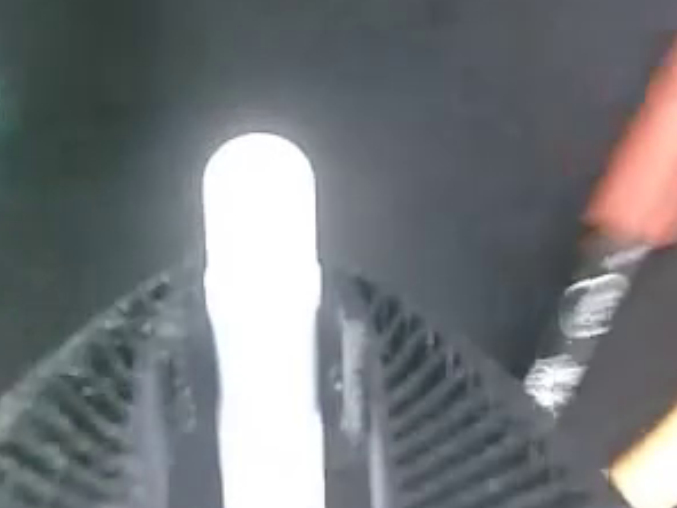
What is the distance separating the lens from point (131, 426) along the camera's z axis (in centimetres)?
10.5

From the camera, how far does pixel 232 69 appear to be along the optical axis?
189 millimetres

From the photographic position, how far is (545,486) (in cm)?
9.8

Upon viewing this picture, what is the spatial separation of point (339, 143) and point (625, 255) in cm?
5.9

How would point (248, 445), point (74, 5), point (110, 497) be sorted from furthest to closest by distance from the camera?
1. point (74, 5)
2. point (248, 445)
3. point (110, 497)

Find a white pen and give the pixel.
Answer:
(257, 202)

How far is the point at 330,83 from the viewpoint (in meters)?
0.192

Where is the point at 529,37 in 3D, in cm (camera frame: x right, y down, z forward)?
(3.6, -4.1, 19.5)

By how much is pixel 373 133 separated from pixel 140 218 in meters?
0.046

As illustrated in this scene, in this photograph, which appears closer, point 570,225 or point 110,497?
point 110,497

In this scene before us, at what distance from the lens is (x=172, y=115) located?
19.0cm

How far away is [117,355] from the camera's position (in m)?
0.117

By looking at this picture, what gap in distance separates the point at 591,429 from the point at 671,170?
0.054 meters

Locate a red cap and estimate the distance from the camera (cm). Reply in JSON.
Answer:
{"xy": [662, 179], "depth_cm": 19.3}

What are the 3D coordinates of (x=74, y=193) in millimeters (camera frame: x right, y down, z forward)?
(-48, -11, 190)

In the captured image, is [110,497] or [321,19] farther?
[321,19]

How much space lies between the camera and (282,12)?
0.189m

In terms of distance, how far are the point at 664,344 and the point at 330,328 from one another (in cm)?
10.4

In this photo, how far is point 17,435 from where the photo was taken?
0.339 ft
